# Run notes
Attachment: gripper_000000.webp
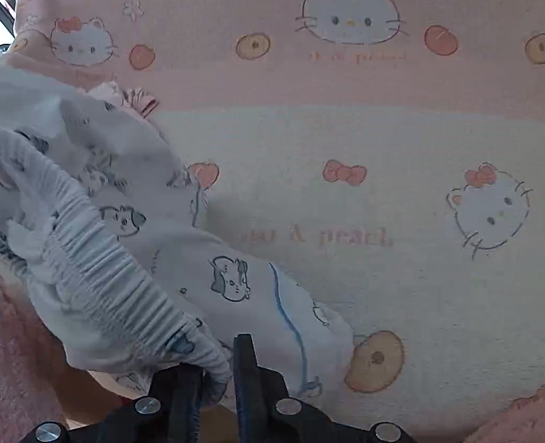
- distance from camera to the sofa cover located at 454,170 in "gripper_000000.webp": 0.357 m
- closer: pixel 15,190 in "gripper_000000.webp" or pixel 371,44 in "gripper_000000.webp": pixel 15,190 in "gripper_000000.webp"
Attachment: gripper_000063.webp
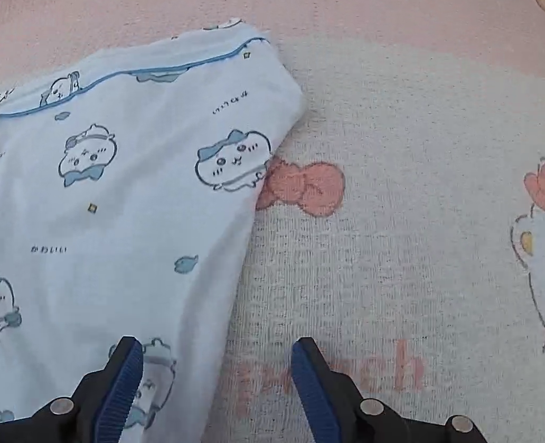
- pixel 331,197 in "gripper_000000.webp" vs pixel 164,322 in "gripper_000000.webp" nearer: pixel 164,322 in "gripper_000000.webp"
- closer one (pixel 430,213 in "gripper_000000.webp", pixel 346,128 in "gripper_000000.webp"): pixel 430,213 in "gripper_000000.webp"
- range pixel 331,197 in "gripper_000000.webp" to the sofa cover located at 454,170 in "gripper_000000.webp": 0.166 m
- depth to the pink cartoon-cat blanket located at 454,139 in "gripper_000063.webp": 0.160 m
